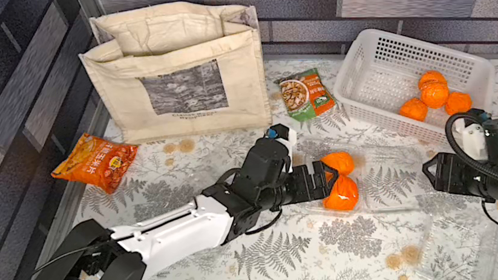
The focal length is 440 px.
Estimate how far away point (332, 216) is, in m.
0.92
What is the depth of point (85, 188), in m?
0.99
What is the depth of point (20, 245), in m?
0.86
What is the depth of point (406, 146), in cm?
105.0
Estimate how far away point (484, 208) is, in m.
0.71
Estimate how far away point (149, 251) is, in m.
0.48
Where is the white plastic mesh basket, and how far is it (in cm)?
(379, 72), 119.3 cm
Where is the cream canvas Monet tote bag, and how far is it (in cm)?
(163, 70), 87.2 cm
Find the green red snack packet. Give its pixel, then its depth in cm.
(305, 95), 112.5 cm
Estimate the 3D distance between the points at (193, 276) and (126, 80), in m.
0.41
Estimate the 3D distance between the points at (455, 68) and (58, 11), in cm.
96.0
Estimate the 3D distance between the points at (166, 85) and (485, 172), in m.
0.65
